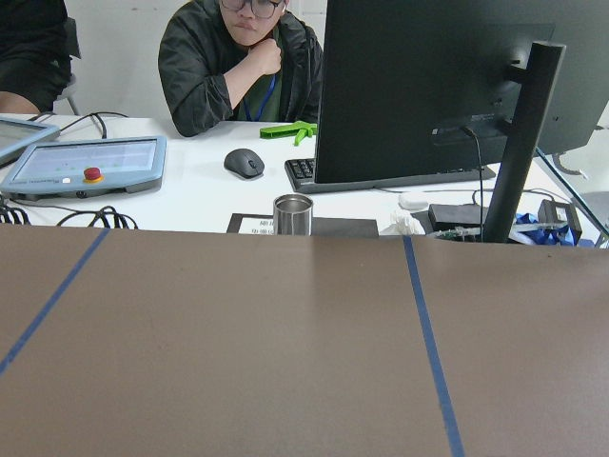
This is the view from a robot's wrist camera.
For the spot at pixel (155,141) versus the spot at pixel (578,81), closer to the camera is the spot at pixel (578,81).
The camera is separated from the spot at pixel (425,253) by 56.1 cm.
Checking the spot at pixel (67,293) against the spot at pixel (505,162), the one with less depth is the spot at pixel (67,293).
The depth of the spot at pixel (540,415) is 37.5 cm.
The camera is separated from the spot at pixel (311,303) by 48.2 cm.
